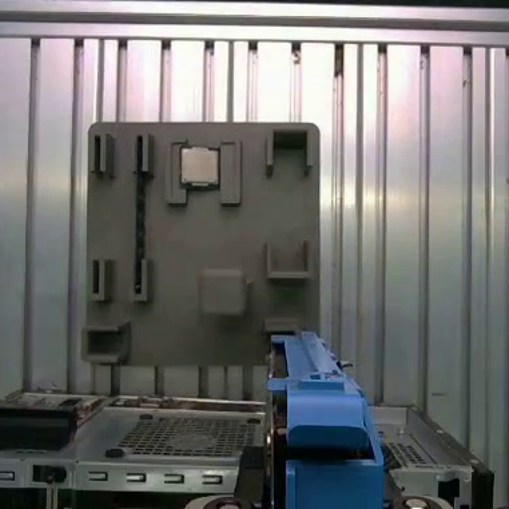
**How far do you reckon the disk at (x=317, y=462) is from the grey fixture plate at (x=205, y=243)?
[A] 6.5 cm
[B] 36.7 cm
[C] 20.6 cm
[D] 11.5 cm**
[B] 36.7 cm

**Quick one: the disk at (x=317, y=462) or the small square processor chip at (x=195, y=167), which is farther out from the camera?
[A] the disk
[B] the small square processor chip**
[B] the small square processor chip

**For my lab report, what is the width of the small square processor chip at (x=195, y=167)?
[A] 3.3 cm
[B] 1.6 cm
[C] 0.4 cm
[D] 0.7 cm**
[A] 3.3 cm

